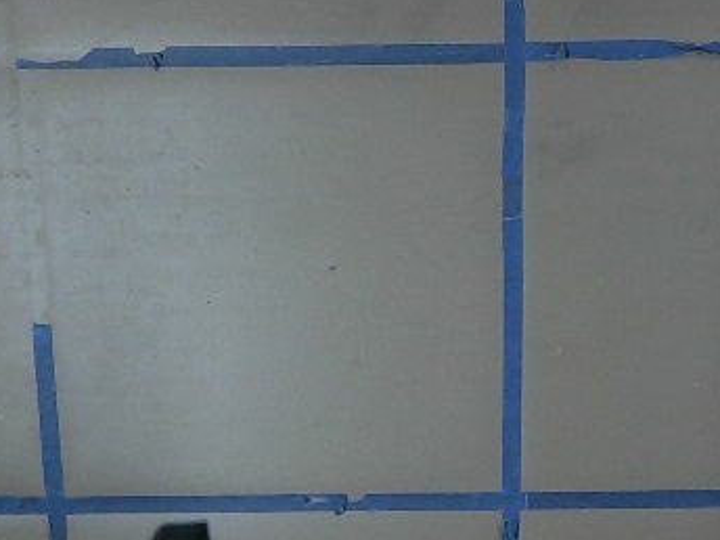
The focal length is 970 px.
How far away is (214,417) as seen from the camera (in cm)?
53.4

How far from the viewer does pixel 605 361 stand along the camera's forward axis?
0.511 meters

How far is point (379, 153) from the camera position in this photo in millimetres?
494

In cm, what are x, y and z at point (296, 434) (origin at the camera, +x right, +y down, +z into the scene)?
(-3.4, 8.7, 53.3)

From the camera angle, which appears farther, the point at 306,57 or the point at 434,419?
the point at 434,419

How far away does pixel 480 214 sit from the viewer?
49.8 centimetres

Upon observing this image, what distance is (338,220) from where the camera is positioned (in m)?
0.504

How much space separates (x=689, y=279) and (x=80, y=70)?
32.9cm

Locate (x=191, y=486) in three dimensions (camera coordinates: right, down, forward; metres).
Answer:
(-0.090, 0.116, 0.544)

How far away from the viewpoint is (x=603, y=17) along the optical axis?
1.542 feet

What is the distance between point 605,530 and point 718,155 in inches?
8.31

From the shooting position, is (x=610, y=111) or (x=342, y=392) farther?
(x=342, y=392)

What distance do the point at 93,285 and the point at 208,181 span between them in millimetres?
83

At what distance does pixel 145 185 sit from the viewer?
0.507 meters

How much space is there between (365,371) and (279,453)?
65 mm

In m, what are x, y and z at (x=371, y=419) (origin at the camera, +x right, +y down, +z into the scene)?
(0.007, 0.079, 0.528)

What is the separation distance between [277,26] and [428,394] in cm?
20.7

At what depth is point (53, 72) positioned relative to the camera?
0.497 metres

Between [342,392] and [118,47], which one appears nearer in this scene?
[118,47]

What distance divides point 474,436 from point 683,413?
112 millimetres

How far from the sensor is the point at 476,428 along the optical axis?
0.525 metres
